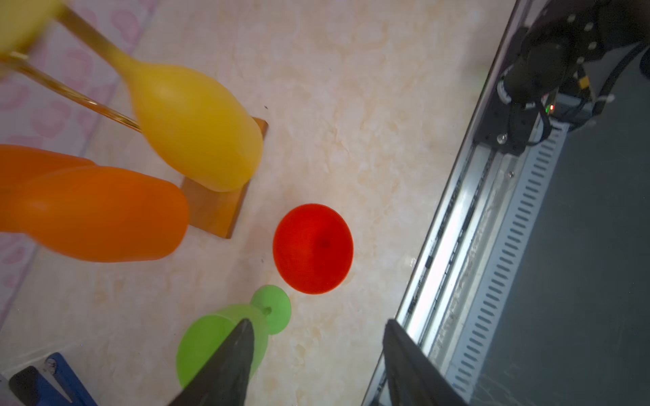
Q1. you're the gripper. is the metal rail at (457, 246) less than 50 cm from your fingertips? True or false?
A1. True.

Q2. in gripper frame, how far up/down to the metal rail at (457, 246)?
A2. Down: 13.3 cm.

